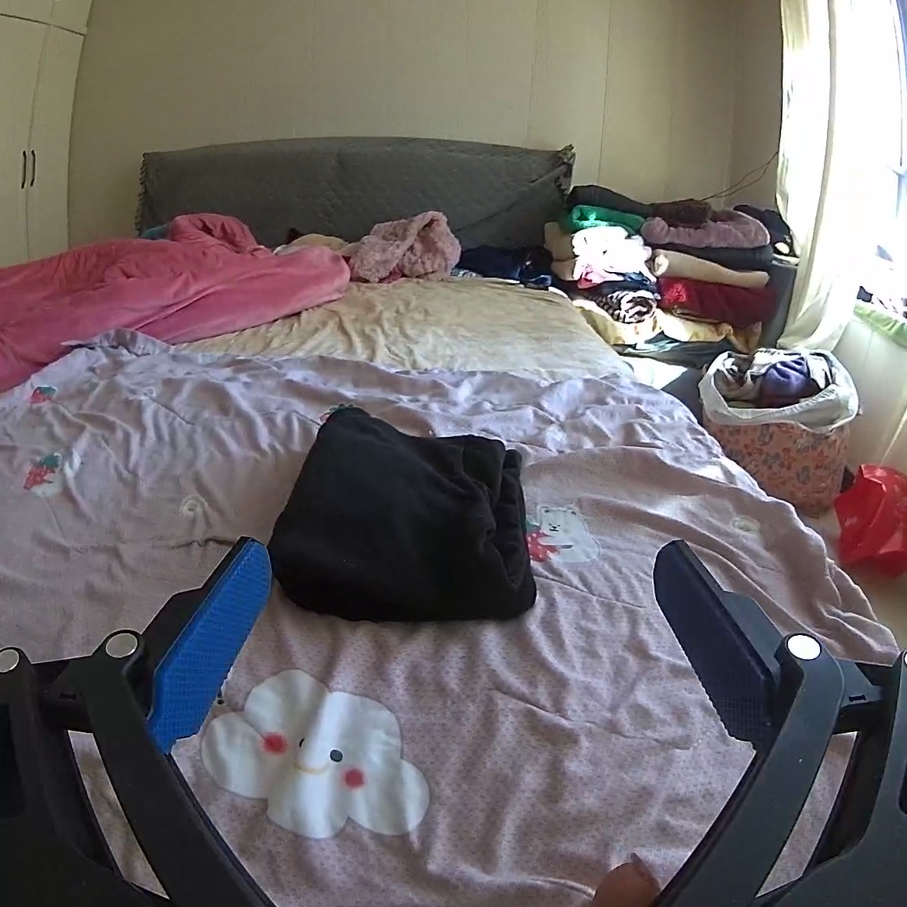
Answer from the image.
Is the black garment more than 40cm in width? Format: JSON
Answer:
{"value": false}
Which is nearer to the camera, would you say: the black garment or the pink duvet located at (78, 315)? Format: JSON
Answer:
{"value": "black garment"}
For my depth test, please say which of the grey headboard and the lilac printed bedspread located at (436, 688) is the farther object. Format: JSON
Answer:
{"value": "grey headboard"}
